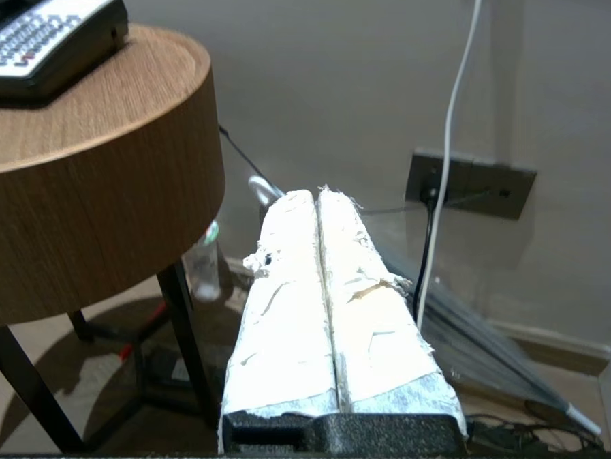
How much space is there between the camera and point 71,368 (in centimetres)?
83.5

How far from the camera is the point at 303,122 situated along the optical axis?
708 millimetres

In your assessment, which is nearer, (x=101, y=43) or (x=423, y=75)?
(x=101, y=43)

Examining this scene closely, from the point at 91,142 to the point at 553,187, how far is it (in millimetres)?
615

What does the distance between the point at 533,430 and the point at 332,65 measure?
689mm

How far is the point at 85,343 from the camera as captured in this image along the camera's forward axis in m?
0.873

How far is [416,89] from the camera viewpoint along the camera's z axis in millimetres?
625

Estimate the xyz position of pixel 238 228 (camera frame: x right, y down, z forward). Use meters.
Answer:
(-0.144, 0.000, 0.921)

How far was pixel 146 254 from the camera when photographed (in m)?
0.410

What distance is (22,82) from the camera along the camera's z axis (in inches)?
14.44

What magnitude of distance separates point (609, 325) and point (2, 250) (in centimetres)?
90.1

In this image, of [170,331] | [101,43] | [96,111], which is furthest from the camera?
[170,331]

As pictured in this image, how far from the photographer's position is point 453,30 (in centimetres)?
56.4

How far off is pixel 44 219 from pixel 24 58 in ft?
0.565

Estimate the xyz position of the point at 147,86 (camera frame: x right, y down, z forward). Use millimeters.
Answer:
(-139, -124, 375)

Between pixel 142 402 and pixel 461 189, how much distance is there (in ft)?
2.136

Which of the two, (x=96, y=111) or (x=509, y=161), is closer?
(x=96, y=111)

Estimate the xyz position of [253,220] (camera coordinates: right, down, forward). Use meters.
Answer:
(-0.108, -0.017, 0.894)

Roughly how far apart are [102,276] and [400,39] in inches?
18.59

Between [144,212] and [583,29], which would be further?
[583,29]

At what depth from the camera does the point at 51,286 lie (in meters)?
0.365

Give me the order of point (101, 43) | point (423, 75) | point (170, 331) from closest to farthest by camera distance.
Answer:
point (101, 43), point (423, 75), point (170, 331)

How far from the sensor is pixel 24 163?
0.293 metres
